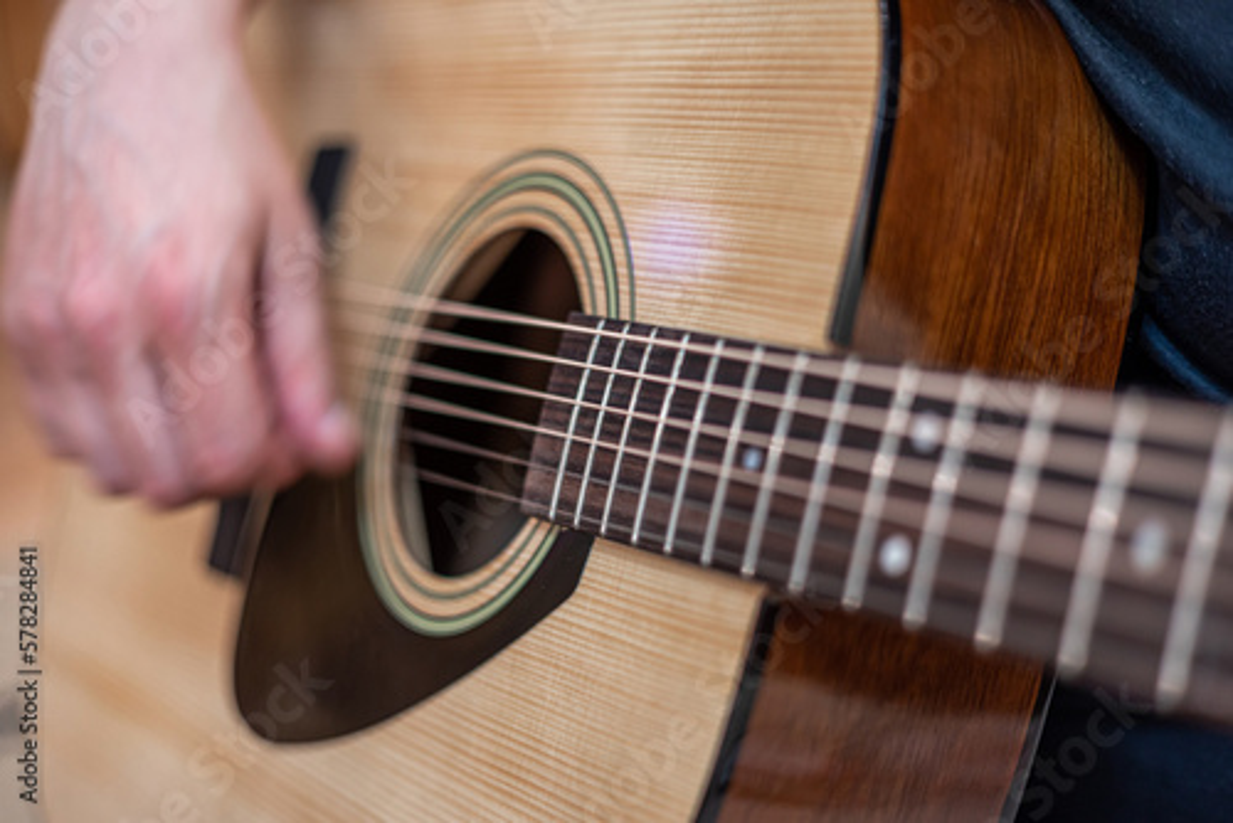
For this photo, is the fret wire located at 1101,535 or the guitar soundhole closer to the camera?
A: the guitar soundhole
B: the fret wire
B
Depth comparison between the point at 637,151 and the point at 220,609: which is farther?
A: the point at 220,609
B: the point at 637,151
A
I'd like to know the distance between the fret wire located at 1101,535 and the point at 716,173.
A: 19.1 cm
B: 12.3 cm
B
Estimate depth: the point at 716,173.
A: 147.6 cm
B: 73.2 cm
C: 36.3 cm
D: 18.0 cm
C
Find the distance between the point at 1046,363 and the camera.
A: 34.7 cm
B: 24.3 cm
A
